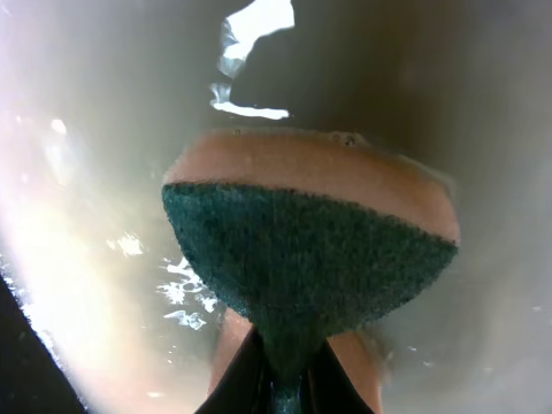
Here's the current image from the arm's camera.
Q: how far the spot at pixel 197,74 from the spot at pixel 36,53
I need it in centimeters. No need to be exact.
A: 4 cm.
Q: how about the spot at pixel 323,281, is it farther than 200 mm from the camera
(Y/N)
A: N.
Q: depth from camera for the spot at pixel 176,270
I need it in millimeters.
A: 107 mm.
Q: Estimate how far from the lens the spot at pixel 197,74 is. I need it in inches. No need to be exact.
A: 3 in.
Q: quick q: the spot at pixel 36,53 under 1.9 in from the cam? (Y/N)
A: N.
